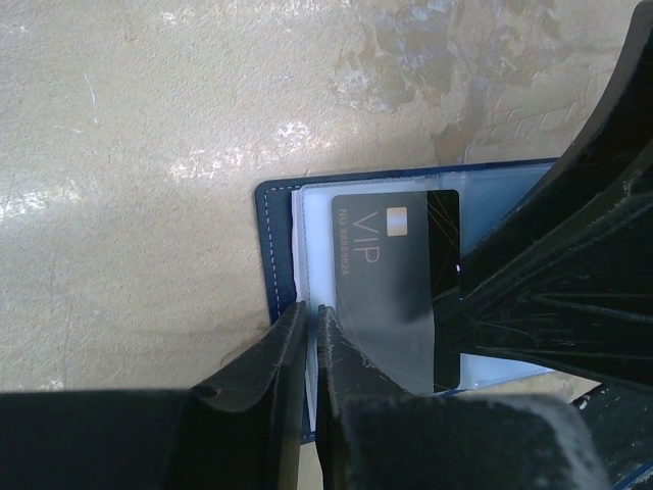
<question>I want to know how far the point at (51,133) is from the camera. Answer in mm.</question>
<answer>120</answer>
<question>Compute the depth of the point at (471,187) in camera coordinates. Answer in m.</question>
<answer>0.167</answer>
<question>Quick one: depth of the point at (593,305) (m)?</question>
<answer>0.117</answer>
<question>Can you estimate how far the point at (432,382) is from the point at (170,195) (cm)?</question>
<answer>12.6</answer>
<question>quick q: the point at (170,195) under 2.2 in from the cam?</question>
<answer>No.</answer>
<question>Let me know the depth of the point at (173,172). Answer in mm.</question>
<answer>134</answer>
